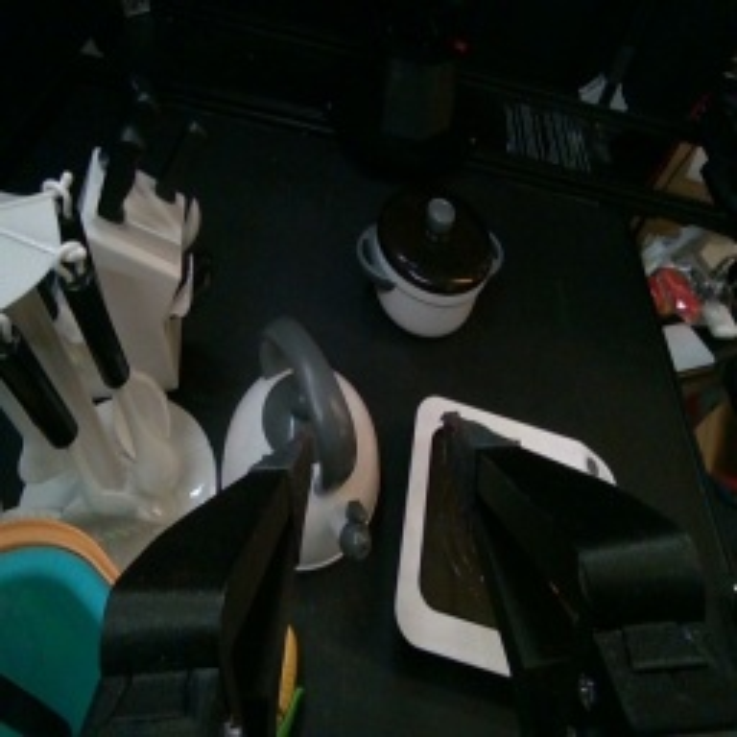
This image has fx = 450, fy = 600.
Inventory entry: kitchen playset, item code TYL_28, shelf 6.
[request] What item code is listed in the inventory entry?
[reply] TYL_28
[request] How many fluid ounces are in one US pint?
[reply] 16 fluid ounces
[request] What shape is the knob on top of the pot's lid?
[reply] Small and rounded
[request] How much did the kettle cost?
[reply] The photo can't show what the kettle cost, so I can't tell.
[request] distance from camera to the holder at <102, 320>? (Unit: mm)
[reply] The camera is separated from the holder at <102, 320> by 221mm.
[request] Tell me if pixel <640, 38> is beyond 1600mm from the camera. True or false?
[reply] False.
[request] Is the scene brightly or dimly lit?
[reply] It is dimly lit, with the background fading into near darkness.
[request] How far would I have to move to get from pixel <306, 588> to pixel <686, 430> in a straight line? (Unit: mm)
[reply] The distance from pixel <306, 588> to pixel <686, 430> is 425mm.
